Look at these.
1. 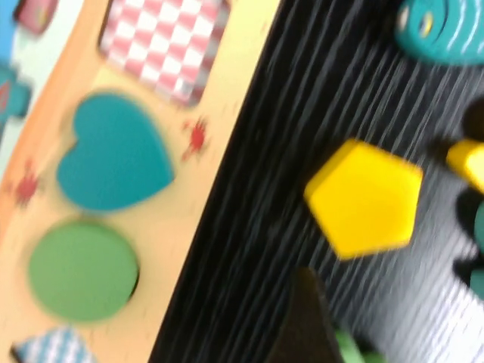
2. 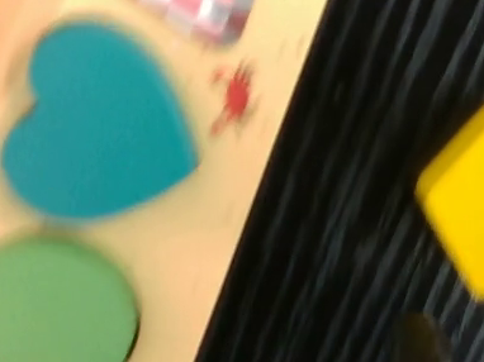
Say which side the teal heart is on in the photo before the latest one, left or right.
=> Left
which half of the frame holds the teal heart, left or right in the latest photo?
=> Left
